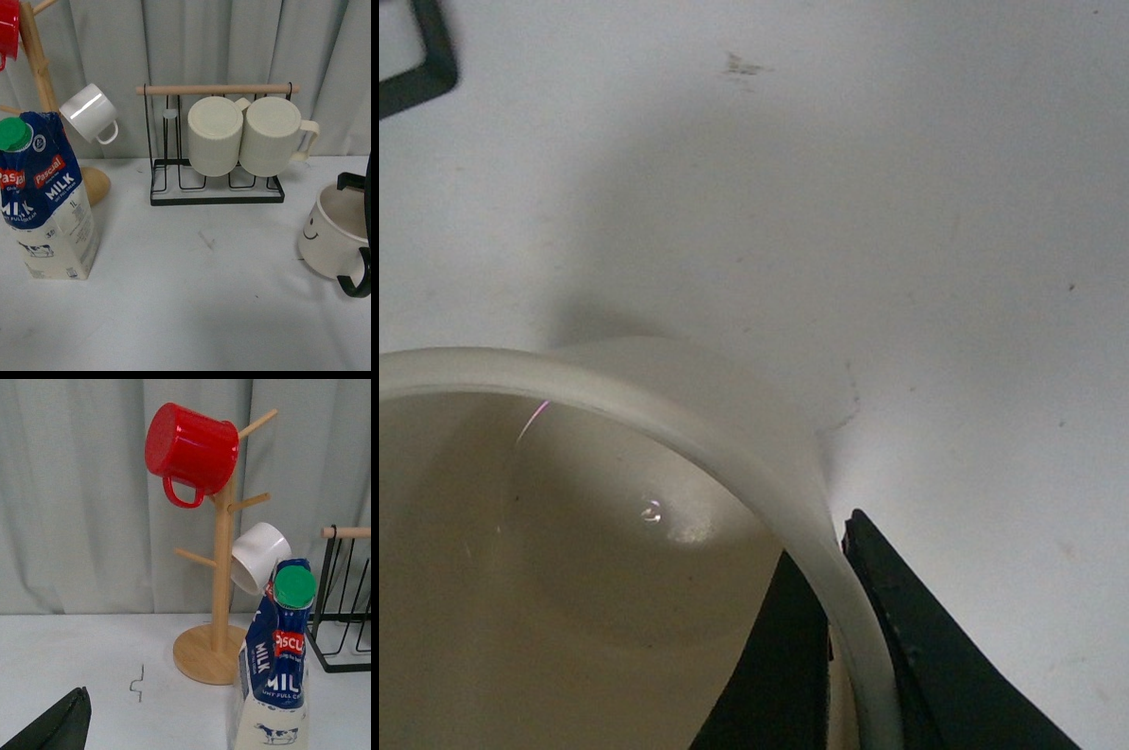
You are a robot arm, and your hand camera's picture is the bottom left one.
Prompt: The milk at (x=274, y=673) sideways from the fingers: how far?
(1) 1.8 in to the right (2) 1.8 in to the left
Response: (1) 1.8 in to the right

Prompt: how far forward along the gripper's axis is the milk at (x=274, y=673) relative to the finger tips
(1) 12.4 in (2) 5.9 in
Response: (2) 5.9 in

